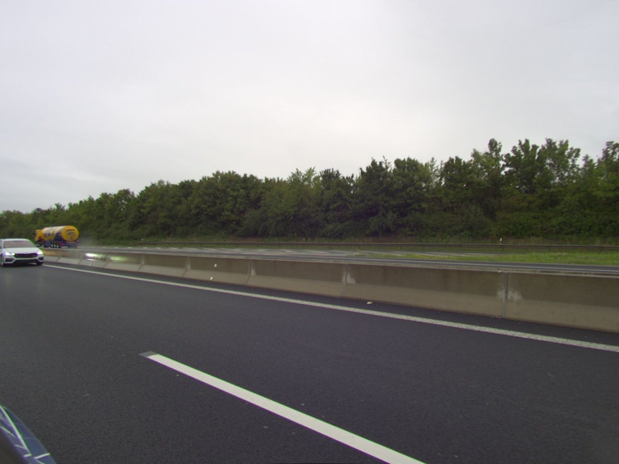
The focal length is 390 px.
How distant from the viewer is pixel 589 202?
129ft

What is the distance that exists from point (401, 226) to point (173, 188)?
47.9 metres

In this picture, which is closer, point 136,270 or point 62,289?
point 62,289

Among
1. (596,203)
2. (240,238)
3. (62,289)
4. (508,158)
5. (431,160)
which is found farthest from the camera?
(240,238)

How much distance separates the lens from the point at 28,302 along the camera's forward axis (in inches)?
362

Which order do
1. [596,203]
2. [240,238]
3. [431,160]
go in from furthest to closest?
[240,238] > [431,160] > [596,203]

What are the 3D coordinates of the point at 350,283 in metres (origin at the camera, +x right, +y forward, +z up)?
(0.95, 8.89, -1.16)

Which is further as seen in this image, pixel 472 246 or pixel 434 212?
pixel 434 212

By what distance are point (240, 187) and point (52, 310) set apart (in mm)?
59753

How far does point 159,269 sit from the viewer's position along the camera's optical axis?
15.0 metres

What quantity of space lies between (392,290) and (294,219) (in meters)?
51.8

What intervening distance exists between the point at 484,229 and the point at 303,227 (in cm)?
2475

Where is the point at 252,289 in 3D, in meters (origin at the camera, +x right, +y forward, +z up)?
(-1.60, 10.95, -1.59)

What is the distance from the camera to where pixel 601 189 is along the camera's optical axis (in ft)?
137

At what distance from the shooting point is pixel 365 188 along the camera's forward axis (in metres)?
51.2

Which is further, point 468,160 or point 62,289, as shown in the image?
point 468,160

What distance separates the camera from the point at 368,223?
51090mm

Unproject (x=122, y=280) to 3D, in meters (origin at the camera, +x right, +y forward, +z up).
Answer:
(-6.70, 13.96, -1.71)

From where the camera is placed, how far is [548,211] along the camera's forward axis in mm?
41536

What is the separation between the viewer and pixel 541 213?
138ft

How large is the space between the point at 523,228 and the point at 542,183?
5232 millimetres

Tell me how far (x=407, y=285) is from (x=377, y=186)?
43549mm

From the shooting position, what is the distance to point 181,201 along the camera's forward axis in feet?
242
